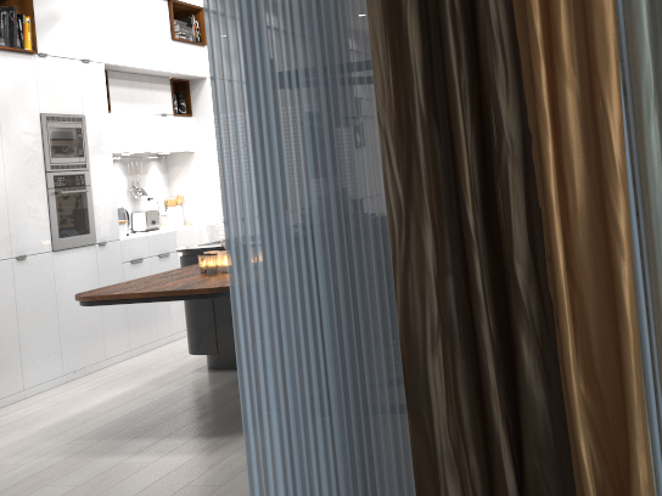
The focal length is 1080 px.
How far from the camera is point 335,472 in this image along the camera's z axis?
3.09 metres

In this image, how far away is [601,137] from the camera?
2.68 m

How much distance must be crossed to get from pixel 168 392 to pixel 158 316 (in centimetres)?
220

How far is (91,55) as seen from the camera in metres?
8.47

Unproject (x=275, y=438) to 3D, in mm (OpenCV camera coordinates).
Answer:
(-157, 536, 3120)

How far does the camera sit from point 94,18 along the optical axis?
853 centimetres

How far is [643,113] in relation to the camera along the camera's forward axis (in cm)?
269

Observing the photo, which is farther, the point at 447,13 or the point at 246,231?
the point at 246,231

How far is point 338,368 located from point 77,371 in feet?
17.5

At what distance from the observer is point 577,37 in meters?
2.73

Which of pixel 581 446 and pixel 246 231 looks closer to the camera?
pixel 581 446

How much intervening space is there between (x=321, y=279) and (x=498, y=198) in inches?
22.1

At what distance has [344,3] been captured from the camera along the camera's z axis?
297cm

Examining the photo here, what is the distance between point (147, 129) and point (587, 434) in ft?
24.7

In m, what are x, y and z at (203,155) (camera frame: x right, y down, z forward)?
(-1.26, -0.92, 10.61)

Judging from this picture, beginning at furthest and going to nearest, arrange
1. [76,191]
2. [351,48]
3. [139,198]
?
[139,198] → [76,191] → [351,48]

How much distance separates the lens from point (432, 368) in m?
2.80

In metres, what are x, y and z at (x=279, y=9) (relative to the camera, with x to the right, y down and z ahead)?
(-0.15, -0.67, 3.00)

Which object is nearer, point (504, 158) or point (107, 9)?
point (504, 158)

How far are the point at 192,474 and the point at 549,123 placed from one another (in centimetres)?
293

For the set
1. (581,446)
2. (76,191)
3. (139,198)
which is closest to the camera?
(581,446)

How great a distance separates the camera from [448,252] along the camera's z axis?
2840 millimetres

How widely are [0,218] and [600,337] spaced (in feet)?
17.5
